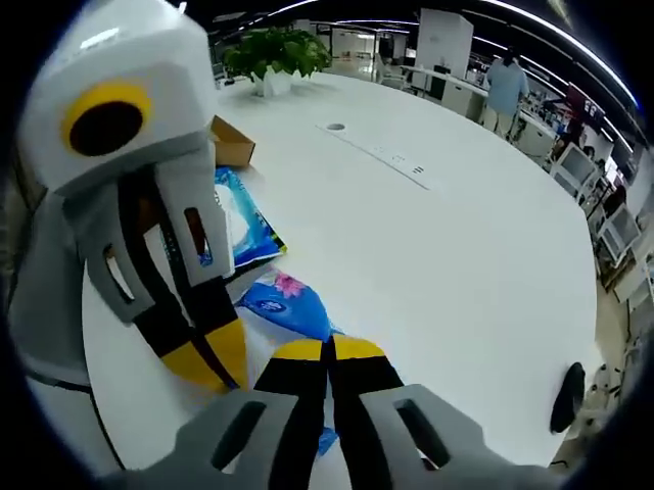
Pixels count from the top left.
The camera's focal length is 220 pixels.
The depth of the point at (475, 192) is 11.8 inches.
Comparing the point at (428, 127) with the socket strip seen at (388, 158), the nearer to the camera is the socket strip seen at (388, 158).
The distance between the lens and the white table seen at (449, 255) is 8.7 inches.
The range from the camera to the point at (385, 106) is 21.8 inches.
The estimated distance from the socket strip seen at (388, 158) to the point at (333, 323) is 11.4 inches.
The camera is separated from the point at (273, 163) by 13.0 inches.
Looking through the camera, the point at (192, 268) is about 3.2 inches away.
